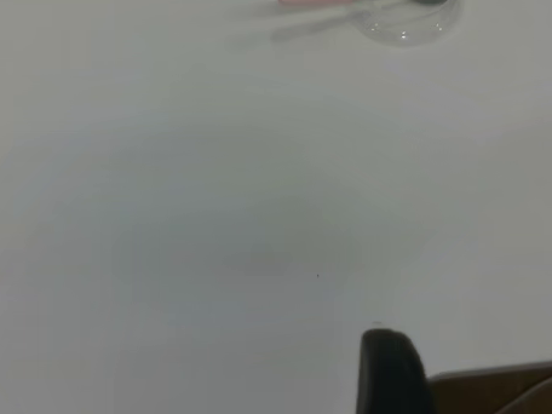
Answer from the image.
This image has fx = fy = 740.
Need depth of the spot at pixel 187,108 from the camera.
~54.8 centimetres
How much distance separates the camera from the spot at pixel 473,288?
~49.0 centimetres
What's the camera depth reading for the spot at pixel 383,15?
~57.4 centimetres
Is the spot at pixel 21,137 at a shallower depth than the spot at pixel 151,387?
no
the depth at the spot at pixel 419,318?
~48.2 centimetres
What's the camera's distance to the spot at pixel 518,184?
~51.9 centimetres
